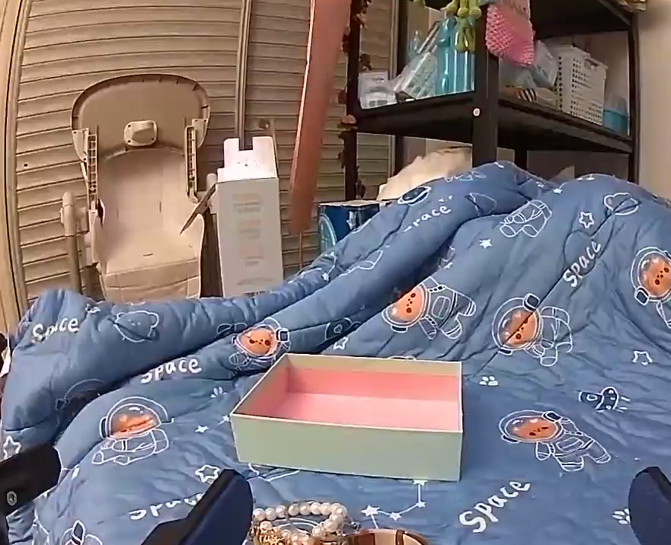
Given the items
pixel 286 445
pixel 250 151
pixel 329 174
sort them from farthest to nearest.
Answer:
1. pixel 329 174
2. pixel 250 151
3. pixel 286 445

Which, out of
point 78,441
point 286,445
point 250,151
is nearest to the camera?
point 286,445

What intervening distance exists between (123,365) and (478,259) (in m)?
0.445

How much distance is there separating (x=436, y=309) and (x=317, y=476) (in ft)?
0.899

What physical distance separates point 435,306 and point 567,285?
0.562 feet

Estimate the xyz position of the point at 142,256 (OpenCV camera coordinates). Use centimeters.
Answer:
(-61.1, -6.6, 138.7)

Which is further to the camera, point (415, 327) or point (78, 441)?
point (415, 327)

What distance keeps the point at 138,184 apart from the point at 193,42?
56.0 centimetres

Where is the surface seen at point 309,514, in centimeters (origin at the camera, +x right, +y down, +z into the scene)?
(-2.6, 17.9, 31.9)

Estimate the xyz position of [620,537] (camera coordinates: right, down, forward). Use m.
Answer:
(0.195, 0.187, 0.246)

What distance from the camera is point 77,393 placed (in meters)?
0.459

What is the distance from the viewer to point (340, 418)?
1.527ft

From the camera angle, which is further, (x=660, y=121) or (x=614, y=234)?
(x=660, y=121)

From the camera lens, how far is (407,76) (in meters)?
1.109

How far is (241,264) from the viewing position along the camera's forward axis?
842 millimetres

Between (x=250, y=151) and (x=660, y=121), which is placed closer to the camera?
(x=250, y=151)

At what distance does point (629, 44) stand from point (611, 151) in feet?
1.296

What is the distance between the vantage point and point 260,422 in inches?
14.91

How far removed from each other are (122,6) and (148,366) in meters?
1.486

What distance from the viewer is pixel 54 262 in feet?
4.569

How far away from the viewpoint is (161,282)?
1372mm

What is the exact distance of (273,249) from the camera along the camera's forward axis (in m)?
0.851

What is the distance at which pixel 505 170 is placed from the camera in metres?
0.809
